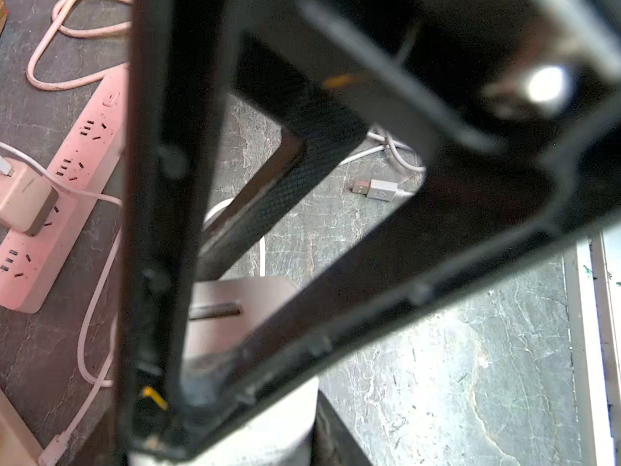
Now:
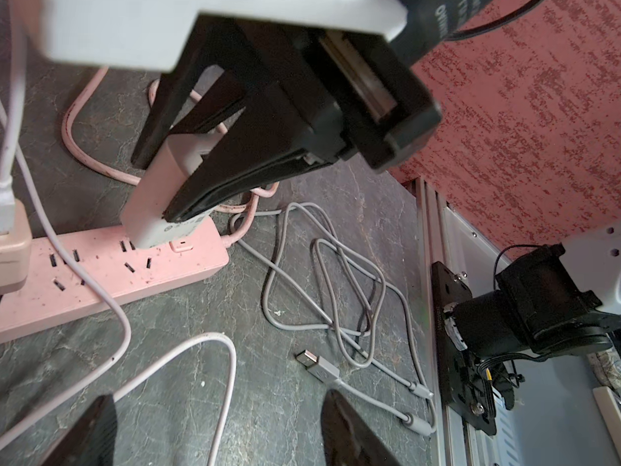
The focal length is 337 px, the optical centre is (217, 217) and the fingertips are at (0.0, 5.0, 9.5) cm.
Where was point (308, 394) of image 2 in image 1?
[372, 216]
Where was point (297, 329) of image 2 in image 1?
[348, 163]
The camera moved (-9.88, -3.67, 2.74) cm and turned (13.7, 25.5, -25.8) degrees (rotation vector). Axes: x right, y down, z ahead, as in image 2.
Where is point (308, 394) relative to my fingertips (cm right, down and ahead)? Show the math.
In image 1: (372, 216)
Lens distortion: small
With the camera's turn undone = (372, 216) rotated by (-13.7, -25.5, 25.8) degrees = (188, 326)
Disparity in x = 188 - 308 = -120 px
Pixels from centre = 188 - 217 = -29 px
Depth = (focal length * move right - pixels from centre * move ahead) / disparity = (337 * (-9.88) - (-29) * 2.74) / (-120) = (-3329.56 - (-79.46)) / (-120) = -3250.1 / (-120) = 27.1 cm
Right of the camera ~ 7.3 cm
Down from the camera ~ 13.3 cm
From the fingertips = (right, down, depth) - fingertips = (7.3, 13.3, 27.1) - (0.0, 5.0, 9.5) = (7.3, 8.3, 17.6) cm
Is that point where the fingertips would close? no
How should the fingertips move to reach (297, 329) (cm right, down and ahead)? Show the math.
In image 1: (348, 163)
Lens distortion: small
With the camera's turn undone = (348, 163) rotated by (-13.7, -25.5, 25.8) degrees = (188, 270)
Disparity in x = 188 - 297 = -109 px
Pixels from centre = 188 - 217 = -29 px
Depth = (focal length * move right - pixels from centre * move ahead) / disparity = (337 * (-9.88) - (-29) * 2.74) / (-109) = (-3329.56 - (-79.46)) / (-109) = -3250.1 / (-109) = 29.8 cm
Right of the camera ~ 7.0 cm
Down from the camera ~ 9.2 cm
From the fingertips = (right, down, depth) - fingertips = (7.0, 9.2, 29.8) - (0.0, 5.0, 9.5) = (7.0, 4.2, 20.3) cm
Is that point where the fingertips would close? no
